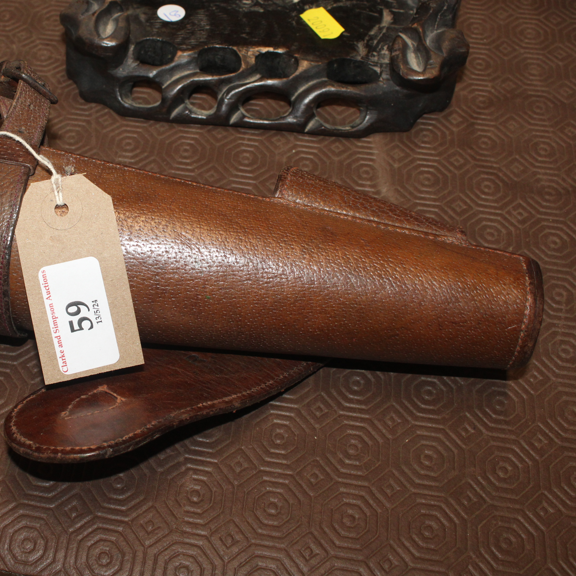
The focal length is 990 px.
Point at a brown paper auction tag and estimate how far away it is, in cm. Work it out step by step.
Position in the image: (77, 281)
Endpoints: (65, 178), (93, 372)
Apparent size = √((93 − 65)² + (372 − 178)²) = 196 px
Real size ≈ 8.2 cm
Distance from the camera = focal length × real size ÷ apparent size = 990 × 8.2 ÷ 196 = 41.4 cm
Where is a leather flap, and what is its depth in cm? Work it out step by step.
Position in the image: (142, 402)
Endpoints: (5, 435), (324, 360)
Apparent size = √((324 − 5)² + (435 − 360)²) = 328 px
Real size ≈ 14.5 cm
Distance from the camera = focal length × real size ÷ apparent size = 990 × 14.5 ÷ 328 = 43.8 cm
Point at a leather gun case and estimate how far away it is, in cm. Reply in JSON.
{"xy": [168, 245], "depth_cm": 42.3}
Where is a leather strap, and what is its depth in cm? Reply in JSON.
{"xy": [2, 197], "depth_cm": 41.0}
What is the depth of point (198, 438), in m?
0.466
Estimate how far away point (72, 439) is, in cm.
40.9
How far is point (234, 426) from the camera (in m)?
0.471
